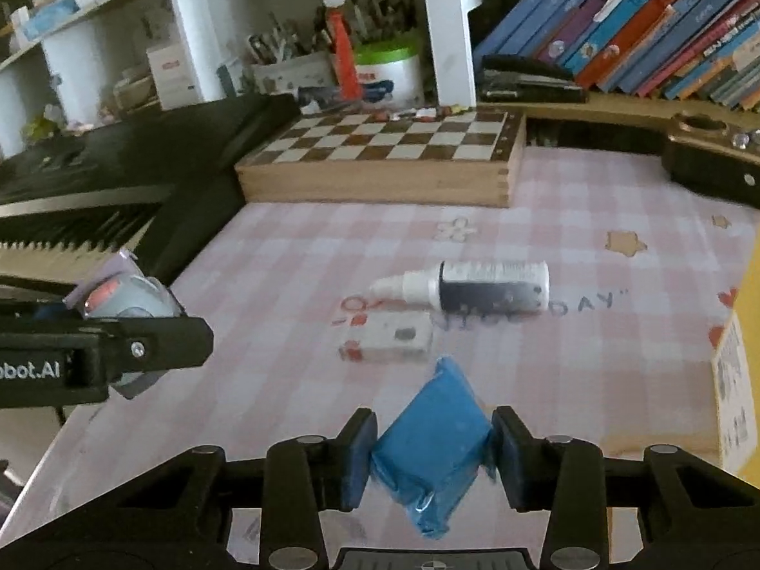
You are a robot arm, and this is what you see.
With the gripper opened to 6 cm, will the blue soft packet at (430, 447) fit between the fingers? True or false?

true

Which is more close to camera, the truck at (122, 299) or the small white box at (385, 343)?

Pretty sure it's the truck.

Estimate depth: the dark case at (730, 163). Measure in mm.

The dark case at (730, 163) sits about 374 mm away.

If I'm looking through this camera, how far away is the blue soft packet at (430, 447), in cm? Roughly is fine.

12 cm.

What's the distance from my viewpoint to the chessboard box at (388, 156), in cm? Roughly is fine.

About 42 cm.

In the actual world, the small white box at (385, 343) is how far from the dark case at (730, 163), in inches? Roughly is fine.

roughly 14 in

